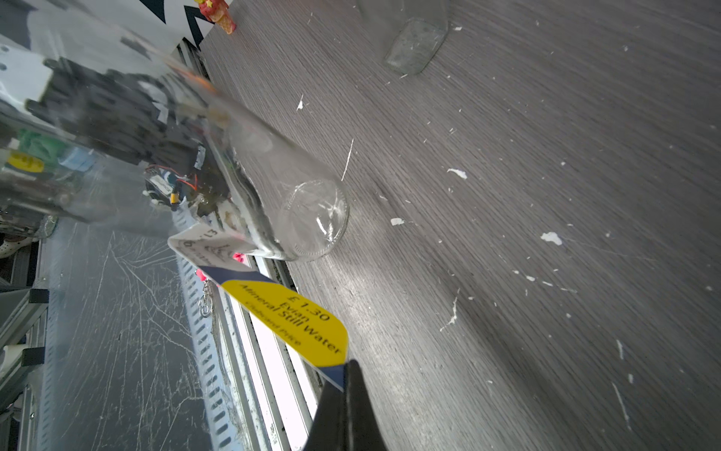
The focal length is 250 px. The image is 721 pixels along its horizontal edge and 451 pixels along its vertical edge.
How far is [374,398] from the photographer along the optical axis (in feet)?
0.627

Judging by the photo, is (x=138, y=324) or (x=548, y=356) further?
(x=138, y=324)

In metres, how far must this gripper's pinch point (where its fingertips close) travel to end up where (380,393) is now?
0.118

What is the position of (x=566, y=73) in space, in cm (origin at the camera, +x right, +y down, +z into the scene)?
(15.9, -10.3, 18.2)

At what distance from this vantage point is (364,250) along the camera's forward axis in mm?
222

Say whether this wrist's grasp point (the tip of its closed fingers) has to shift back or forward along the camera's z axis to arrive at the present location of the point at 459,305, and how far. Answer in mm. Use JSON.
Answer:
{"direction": "forward", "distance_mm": 84}

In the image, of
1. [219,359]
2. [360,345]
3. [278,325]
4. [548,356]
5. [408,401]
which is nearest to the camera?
[278,325]

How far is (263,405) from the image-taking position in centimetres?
23.5

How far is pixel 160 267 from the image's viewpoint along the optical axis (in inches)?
13.98

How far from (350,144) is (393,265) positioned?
0.124 metres

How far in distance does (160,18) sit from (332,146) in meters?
0.476

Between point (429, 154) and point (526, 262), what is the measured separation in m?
0.105

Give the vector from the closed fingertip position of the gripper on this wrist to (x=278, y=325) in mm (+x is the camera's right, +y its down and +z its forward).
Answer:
(-29, -13, 9)

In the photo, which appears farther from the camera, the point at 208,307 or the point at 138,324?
the point at 138,324

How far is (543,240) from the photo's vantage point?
165mm

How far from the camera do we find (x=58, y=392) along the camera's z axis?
16.04 inches

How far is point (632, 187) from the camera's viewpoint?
0.152 meters

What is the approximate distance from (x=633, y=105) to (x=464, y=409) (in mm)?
211

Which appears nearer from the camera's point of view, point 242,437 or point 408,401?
point 408,401

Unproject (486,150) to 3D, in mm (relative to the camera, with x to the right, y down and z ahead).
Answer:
(108, -55, 195)

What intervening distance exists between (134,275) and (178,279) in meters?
0.115

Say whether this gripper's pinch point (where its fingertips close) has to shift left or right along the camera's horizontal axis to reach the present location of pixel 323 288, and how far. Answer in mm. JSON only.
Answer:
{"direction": "left", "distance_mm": 22}

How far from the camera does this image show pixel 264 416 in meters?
0.232

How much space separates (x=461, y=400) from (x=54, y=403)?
61.9 centimetres

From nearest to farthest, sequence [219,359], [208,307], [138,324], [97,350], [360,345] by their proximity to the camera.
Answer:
[360,345]
[219,359]
[208,307]
[138,324]
[97,350]

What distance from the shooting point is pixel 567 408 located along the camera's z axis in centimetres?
14.2

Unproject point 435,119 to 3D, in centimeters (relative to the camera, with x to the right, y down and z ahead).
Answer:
(7.7, -8.8, 22.0)
